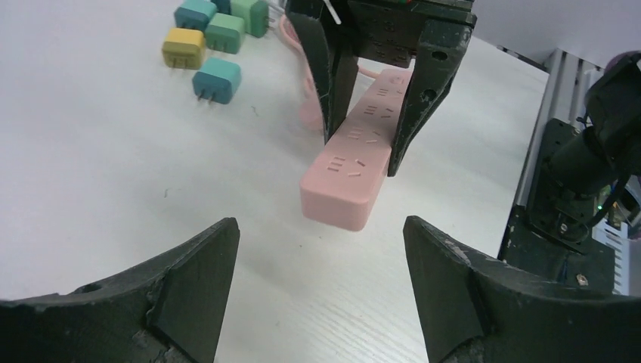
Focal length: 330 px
Prompt: If a printer prints this photo starting from its bottom edge, which of the teal plug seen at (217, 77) or the pink power strip gets printed first?
(A) the pink power strip (B) the teal plug
Response: A

Prompt: If the teal plug and the pink power strip swapped places, would the teal plug end up farther from the camera than it is now?
(A) yes (B) no
Response: B

Prompt: If someone wrongly assumed the teal plug and the pink power strip were equally far from the camera, would they overestimate or underestimate how big the pink power strip is compared with the teal plug?
(A) underestimate (B) overestimate
Response: B

Prompt: From the camera's view, would pushing the teal plug on its left side make it slide toward the pink power strip?
(A) no (B) yes
Response: B

Prompt: If the picture were mirrored top-to-bottom, would the teal plug then sit nearer the bottom edge than the pink power strip?
(A) no (B) yes
Response: B

Prompt: With x counting up from the image's left edge, would assigning the teal plug's x to the pink power strip by mistake give an x that is too large or too small?
(A) too small (B) too large
Response: A

